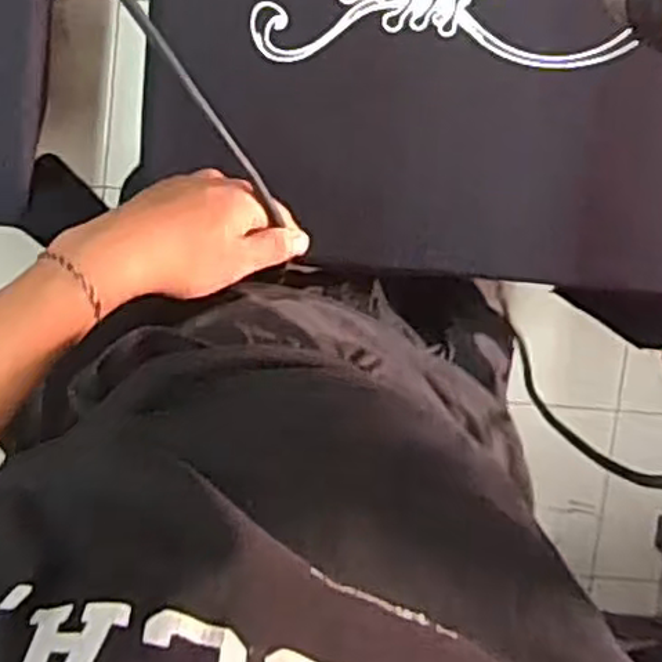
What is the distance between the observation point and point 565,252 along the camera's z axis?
2.101 ft

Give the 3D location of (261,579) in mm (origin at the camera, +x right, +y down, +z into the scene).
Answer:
(-25, 84, 309)

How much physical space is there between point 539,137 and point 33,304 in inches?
14.51

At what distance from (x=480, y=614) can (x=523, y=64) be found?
384 millimetres

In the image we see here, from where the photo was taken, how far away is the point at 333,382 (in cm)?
46.0

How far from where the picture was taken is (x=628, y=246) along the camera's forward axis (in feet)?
2.11

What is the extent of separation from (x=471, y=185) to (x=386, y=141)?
0.07 m

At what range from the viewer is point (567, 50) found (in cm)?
60.1

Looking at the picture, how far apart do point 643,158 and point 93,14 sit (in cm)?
96.7

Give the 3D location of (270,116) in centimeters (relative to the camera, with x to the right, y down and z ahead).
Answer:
(-4.1, -14.5, 58.0)

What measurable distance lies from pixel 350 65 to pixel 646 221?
23.8cm

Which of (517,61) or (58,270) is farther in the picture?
(517,61)

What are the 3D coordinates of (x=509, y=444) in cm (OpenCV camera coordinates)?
(12.0, 7.5, 63.2)

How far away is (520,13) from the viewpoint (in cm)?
59.4

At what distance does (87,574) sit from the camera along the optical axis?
1.024ft

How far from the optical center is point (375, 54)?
0.58 meters

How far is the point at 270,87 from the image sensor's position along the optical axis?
576 millimetres

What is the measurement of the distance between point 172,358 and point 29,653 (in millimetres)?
204

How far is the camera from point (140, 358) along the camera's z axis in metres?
0.45

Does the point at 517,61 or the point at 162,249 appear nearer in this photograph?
the point at 162,249
